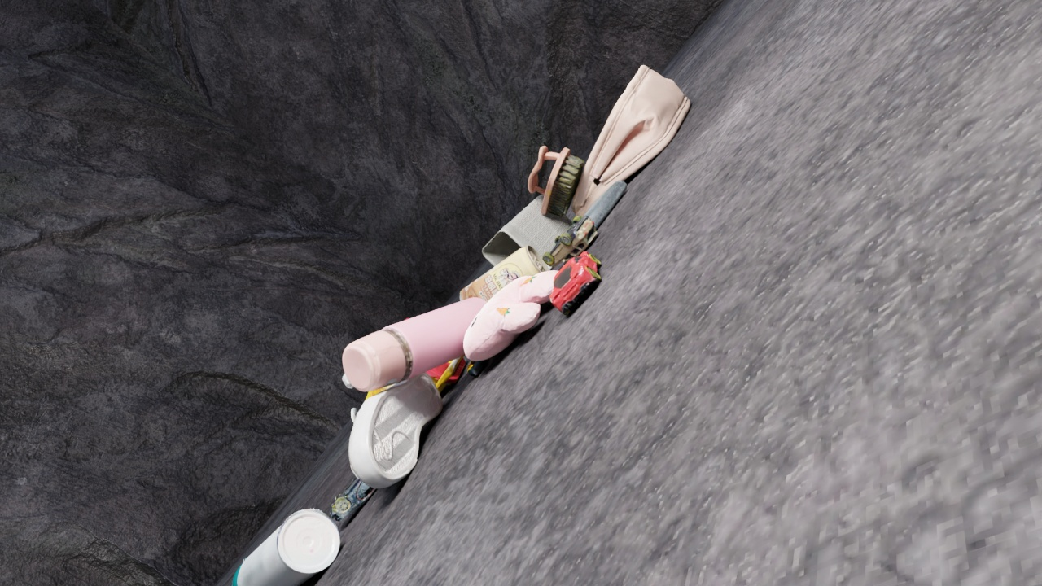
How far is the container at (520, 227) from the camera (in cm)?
118.2
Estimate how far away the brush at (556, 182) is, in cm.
109.3
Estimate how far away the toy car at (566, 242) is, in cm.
93.1
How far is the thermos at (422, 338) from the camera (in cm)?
88.3
